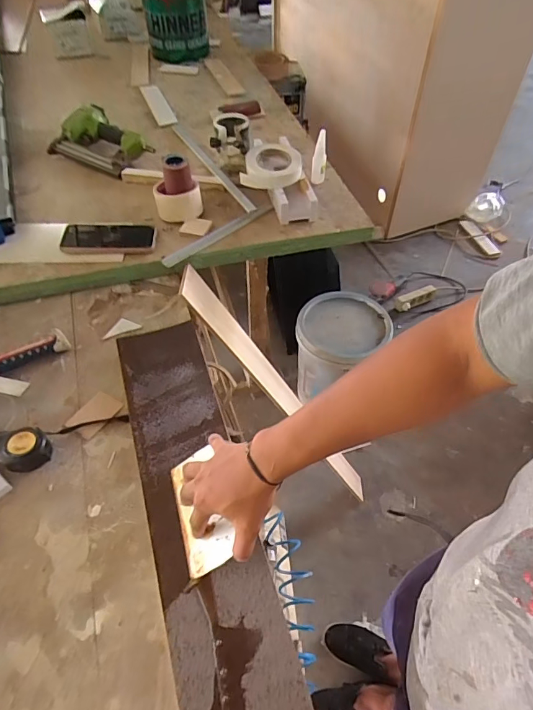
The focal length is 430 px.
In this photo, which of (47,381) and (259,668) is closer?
(259,668)

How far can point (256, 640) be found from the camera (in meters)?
0.423

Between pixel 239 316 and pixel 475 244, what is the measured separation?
4.329 feet

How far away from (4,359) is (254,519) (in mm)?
500

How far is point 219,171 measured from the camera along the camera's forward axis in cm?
98.8

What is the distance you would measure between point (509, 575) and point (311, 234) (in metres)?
0.748

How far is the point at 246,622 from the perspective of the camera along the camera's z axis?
436mm

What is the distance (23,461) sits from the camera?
22.04 inches

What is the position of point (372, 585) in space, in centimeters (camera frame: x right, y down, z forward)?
(32.4, 70.5, 119.7)

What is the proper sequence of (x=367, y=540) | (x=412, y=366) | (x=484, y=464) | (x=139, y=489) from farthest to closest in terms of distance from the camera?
(x=484, y=464)
(x=367, y=540)
(x=139, y=489)
(x=412, y=366)

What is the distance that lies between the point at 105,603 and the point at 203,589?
0.117m

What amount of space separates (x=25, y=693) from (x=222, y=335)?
2.058ft

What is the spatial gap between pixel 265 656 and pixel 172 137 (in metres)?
1.148

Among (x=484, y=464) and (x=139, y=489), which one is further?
(x=484, y=464)

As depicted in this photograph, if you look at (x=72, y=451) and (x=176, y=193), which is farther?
(x=176, y=193)

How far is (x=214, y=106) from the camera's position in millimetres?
1291

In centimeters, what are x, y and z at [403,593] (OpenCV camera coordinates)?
(20.0, 35.0, 57.1)

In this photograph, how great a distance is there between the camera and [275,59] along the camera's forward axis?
1.878 meters

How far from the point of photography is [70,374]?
69.8 centimetres

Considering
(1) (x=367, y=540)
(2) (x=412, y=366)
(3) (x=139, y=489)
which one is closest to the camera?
(2) (x=412, y=366)

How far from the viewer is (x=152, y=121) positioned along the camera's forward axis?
1274mm

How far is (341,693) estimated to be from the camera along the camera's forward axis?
96.2cm

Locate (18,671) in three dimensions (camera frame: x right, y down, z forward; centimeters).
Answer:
(-26.6, 34.1, 41.9)
